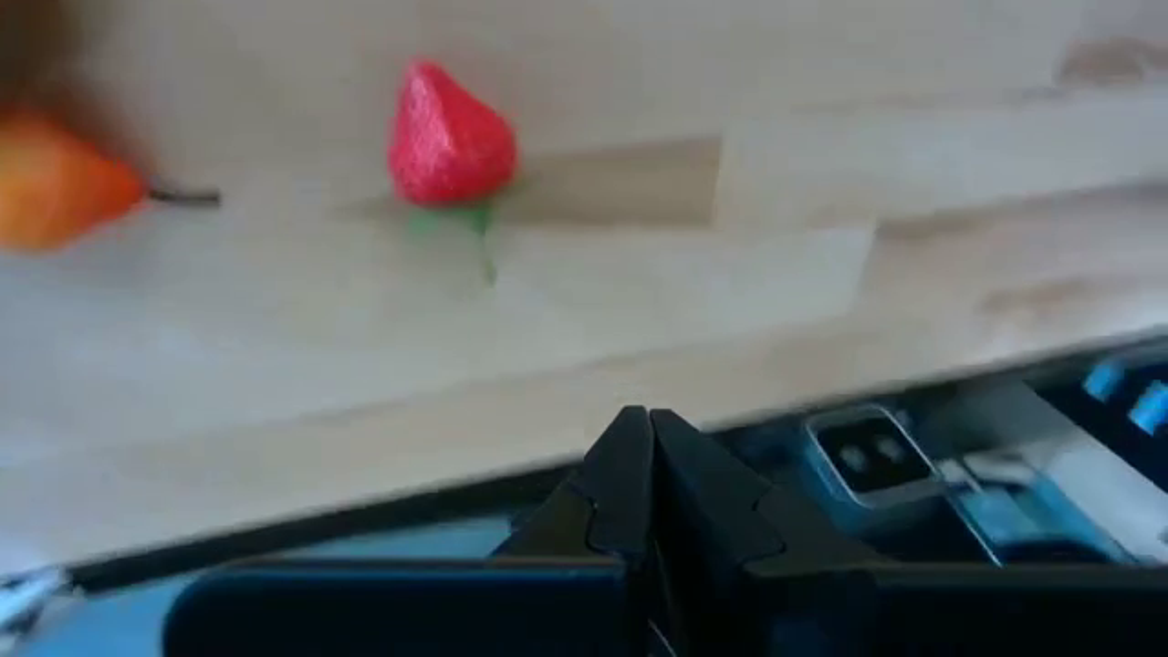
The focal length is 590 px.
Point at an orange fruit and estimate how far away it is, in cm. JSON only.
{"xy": [53, 183], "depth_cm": 12.3}
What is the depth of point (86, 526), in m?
0.21
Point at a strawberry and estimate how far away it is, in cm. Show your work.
Location: (448, 135)
Opposite edges: (420, 206), (502, 118)
Size in pixels = √((502 - 420)² + (206 - 118)²) = 120 px
Real size ≈ 3.1 cm
Depth = focal length × real size / size in pixels = 590 × 3.1 / 120 = 15.2 cm
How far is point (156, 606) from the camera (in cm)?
24.9
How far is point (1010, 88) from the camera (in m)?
0.20
